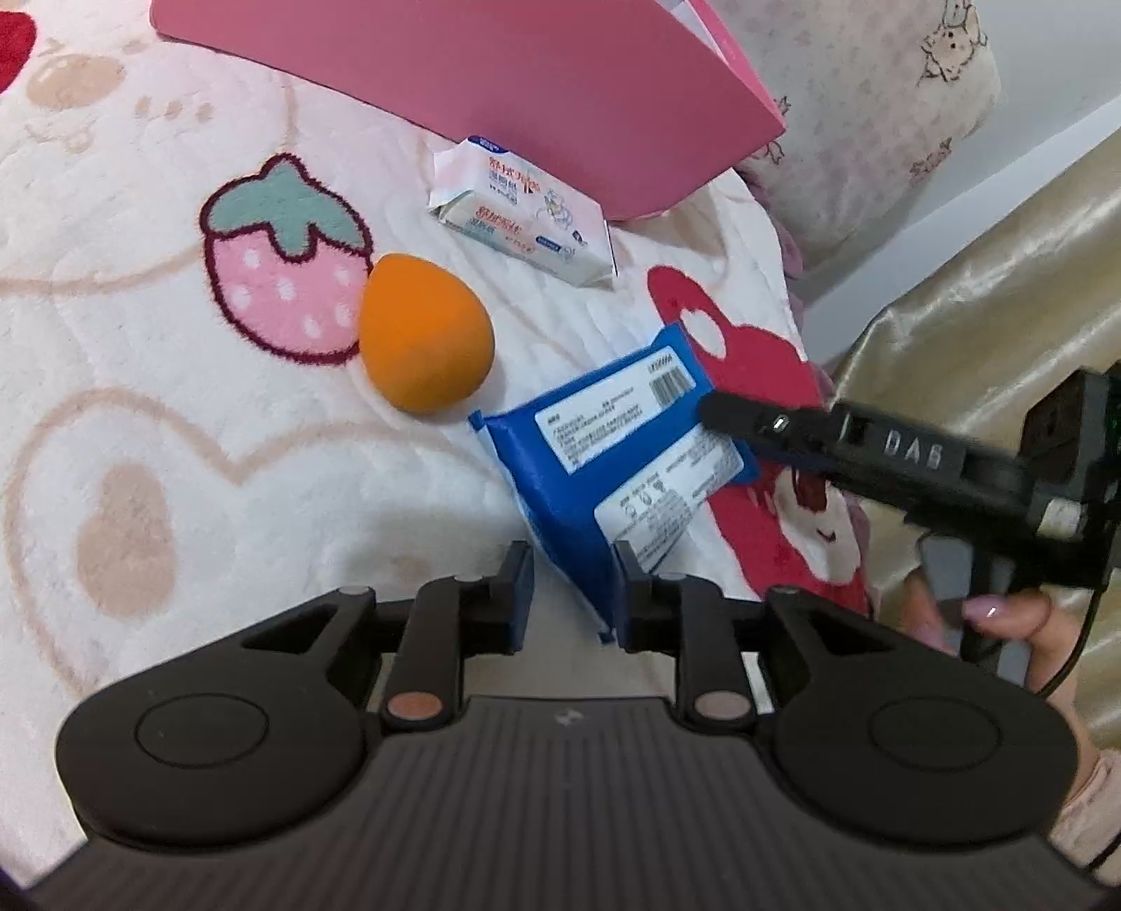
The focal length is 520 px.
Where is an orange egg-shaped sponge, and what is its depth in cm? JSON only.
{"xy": [426, 335], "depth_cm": 14.0}
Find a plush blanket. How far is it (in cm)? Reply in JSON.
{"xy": [141, 393], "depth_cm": 10.3}
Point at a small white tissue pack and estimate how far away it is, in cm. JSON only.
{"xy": [523, 211], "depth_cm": 19.9}
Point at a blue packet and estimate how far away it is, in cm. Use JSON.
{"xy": [617, 456], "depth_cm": 18.0}
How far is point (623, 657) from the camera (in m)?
0.172
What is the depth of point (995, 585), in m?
0.147
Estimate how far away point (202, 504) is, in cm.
10.6
